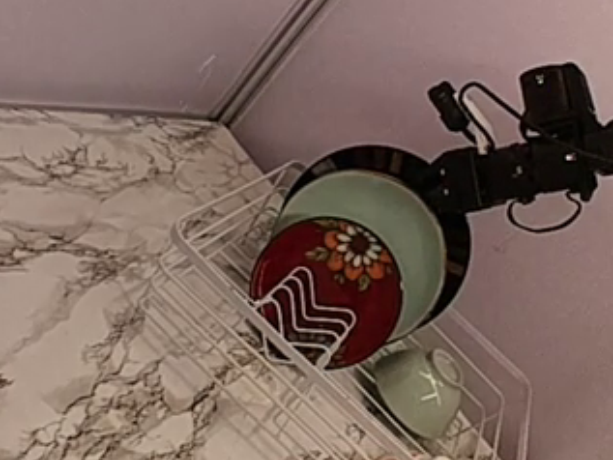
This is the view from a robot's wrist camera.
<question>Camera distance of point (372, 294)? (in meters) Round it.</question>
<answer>0.66 m.</answer>
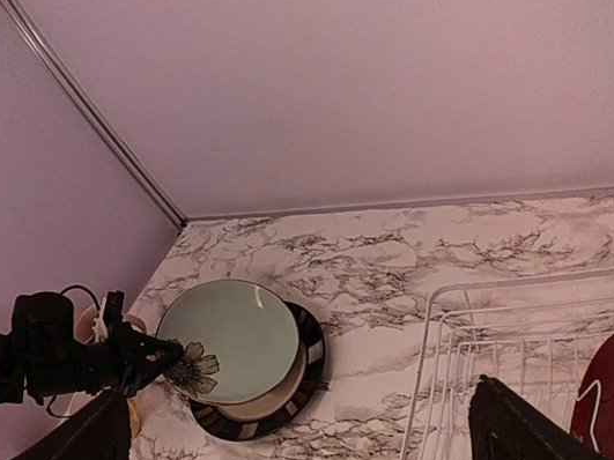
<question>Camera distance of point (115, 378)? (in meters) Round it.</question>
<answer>0.41 m.</answer>
